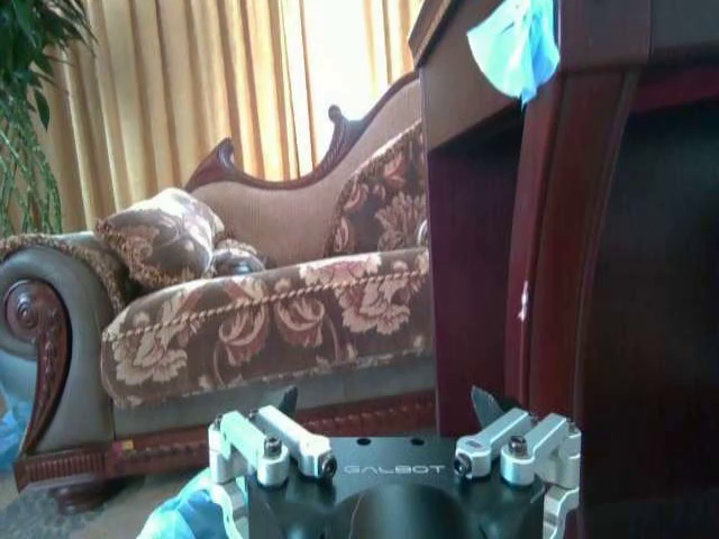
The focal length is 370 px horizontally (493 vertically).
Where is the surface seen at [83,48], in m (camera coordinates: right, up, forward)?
(-1.821, 1.111, 2.360)

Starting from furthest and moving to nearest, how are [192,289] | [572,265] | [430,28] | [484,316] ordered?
[192,289] → [484,316] → [430,28] → [572,265]

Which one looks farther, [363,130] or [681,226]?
[363,130]

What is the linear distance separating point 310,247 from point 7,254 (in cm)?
107.2

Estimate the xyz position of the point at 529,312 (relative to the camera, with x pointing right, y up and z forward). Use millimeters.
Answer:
(158, -26, 345)

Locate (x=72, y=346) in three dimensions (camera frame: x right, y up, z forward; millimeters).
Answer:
(-811, -147, 1009)

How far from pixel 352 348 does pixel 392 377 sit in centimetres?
18.3

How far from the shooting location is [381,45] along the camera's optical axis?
2447mm

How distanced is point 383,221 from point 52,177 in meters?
1.622

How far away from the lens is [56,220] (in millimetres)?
1769

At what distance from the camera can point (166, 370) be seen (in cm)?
95.9

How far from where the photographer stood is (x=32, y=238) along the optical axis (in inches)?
38.63

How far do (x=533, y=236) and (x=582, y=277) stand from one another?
2.12 inches

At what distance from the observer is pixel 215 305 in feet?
3.222

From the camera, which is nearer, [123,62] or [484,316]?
[484,316]

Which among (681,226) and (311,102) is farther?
(311,102)

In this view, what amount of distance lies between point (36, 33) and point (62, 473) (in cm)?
169.8

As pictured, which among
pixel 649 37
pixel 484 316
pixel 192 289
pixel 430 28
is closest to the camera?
pixel 649 37

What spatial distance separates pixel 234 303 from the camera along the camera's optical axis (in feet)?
3.232

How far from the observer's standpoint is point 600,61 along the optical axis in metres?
0.274

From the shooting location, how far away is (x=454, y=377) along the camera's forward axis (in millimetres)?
718

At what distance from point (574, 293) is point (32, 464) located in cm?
137.8

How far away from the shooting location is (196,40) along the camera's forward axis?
238.7cm
